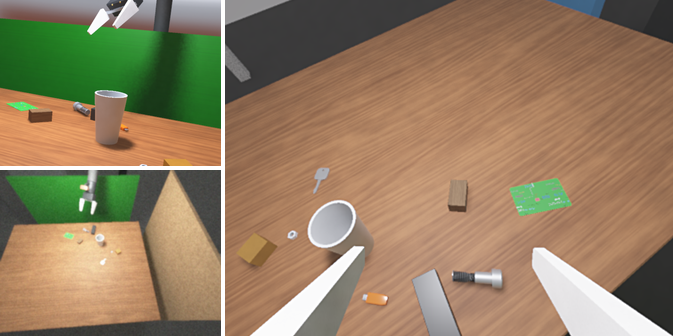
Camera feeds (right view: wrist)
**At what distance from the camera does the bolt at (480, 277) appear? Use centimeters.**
About 35.0 cm.

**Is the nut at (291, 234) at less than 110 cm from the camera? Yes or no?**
Yes.

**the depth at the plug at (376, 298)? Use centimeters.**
About 35.9 cm.

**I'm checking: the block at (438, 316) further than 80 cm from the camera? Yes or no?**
No.

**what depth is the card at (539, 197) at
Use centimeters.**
About 42.8 cm.

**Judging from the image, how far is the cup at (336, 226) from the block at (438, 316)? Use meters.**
About 0.198 m.

